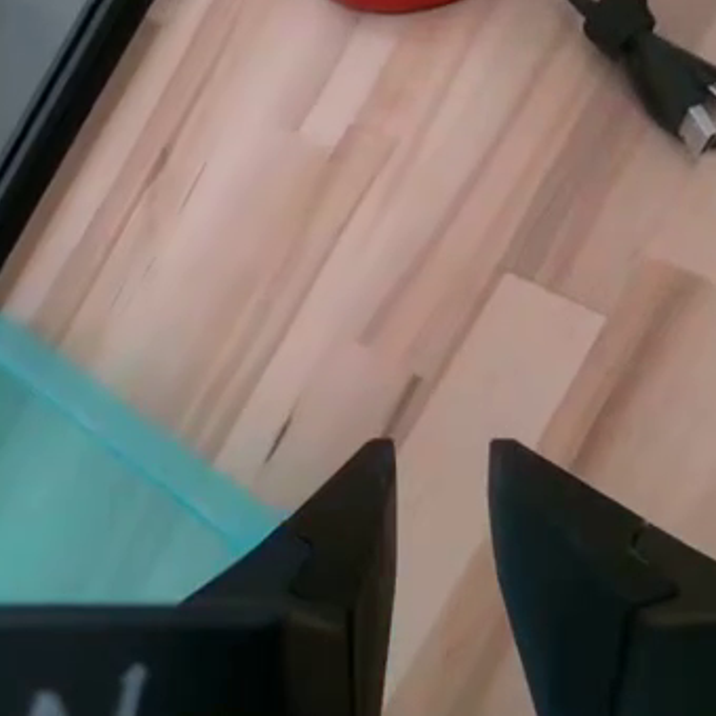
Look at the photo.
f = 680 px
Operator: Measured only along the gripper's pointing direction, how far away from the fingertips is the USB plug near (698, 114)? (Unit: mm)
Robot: 146mm
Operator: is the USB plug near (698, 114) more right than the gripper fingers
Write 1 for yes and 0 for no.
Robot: 1
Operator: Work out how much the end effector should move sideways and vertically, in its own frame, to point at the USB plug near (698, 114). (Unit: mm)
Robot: right: 95mm; up: 54mm
